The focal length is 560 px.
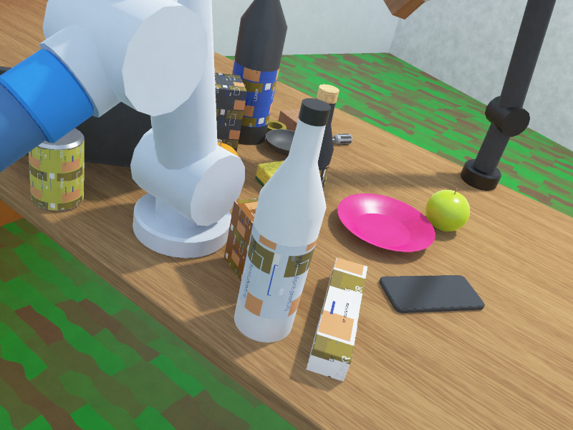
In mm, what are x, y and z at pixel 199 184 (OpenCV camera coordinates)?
(-113, -39, 727)

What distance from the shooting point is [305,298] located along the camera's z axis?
2.550ft

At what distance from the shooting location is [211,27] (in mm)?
645

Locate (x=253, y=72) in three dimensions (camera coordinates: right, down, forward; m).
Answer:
(-0.062, -0.266, 1.046)

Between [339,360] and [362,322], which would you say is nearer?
[339,360]

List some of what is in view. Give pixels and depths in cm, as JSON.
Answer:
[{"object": "bottle", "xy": [284, 233], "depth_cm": 60.4}, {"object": "can", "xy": [58, 173], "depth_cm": 78.7}, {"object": "screwdriver", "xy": [342, 139], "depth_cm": 120.6}, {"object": "plate", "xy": [386, 222], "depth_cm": 98.1}]

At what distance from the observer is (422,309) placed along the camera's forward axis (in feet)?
2.617

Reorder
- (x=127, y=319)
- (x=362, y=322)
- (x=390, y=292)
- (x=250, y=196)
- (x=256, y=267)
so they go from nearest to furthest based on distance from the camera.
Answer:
(x=256, y=267) < (x=362, y=322) < (x=390, y=292) < (x=250, y=196) < (x=127, y=319)

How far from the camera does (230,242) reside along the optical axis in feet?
2.586

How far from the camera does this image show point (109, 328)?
1.706 m

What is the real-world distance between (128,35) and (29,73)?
0.311ft

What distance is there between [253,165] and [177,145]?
14.30 inches

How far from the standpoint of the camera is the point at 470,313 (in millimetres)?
823

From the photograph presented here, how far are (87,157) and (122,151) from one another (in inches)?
2.51

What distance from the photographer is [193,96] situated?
26.27 inches

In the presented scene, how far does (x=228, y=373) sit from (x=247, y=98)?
0.576 meters

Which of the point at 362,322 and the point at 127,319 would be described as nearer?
the point at 362,322

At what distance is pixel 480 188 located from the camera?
3.837 ft
